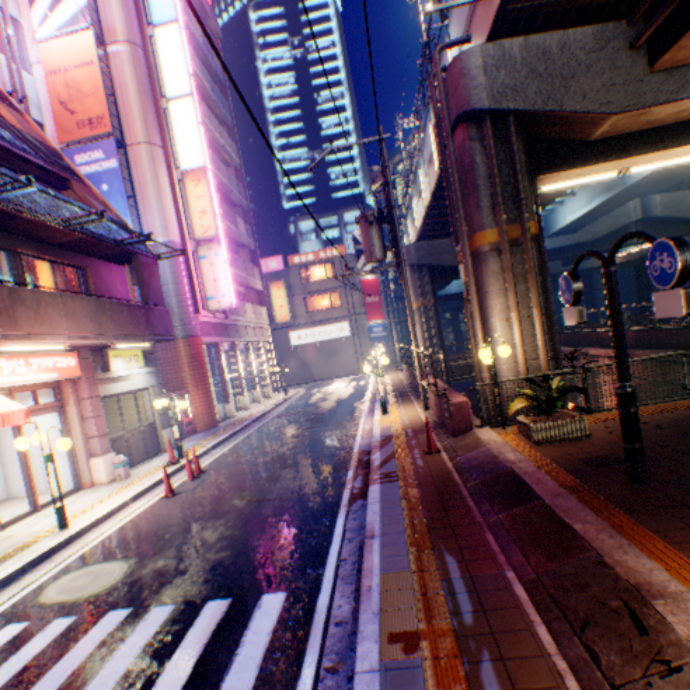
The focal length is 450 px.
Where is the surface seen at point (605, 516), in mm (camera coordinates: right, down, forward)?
(3231, 2154, 5527)

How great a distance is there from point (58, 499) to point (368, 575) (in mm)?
10479

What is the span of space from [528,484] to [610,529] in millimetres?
1822

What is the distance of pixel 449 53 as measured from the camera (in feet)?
47.3

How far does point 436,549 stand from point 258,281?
3120cm

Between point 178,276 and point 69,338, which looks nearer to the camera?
point 69,338

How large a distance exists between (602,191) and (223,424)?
22801 mm

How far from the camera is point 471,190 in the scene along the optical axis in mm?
11924

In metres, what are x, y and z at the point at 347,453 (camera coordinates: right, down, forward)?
(0.05, 3.15, 12.68)

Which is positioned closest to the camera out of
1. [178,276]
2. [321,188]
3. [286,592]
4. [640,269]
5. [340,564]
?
[286,592]

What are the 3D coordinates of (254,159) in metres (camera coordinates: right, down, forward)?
(-14.75, -29.74, 74.64)

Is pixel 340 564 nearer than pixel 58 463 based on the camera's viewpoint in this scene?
Yes

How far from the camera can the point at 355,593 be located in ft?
17.5

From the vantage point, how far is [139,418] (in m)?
15.6

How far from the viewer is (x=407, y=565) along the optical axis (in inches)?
214

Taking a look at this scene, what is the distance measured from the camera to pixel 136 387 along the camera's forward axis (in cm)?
1544

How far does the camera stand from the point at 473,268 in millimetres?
12925

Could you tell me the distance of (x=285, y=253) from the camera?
74.4 metres

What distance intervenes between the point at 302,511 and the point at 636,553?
5.70 meters

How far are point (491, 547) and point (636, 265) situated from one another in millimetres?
64750

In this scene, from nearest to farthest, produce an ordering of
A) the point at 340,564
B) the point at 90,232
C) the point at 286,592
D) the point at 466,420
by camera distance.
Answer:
1. the point at 286,592
2. the point at 340,564
3. the point at 466,420
4. the point at 90,232

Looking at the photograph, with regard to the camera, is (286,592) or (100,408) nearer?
(286,592)

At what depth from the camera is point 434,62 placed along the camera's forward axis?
488 inches
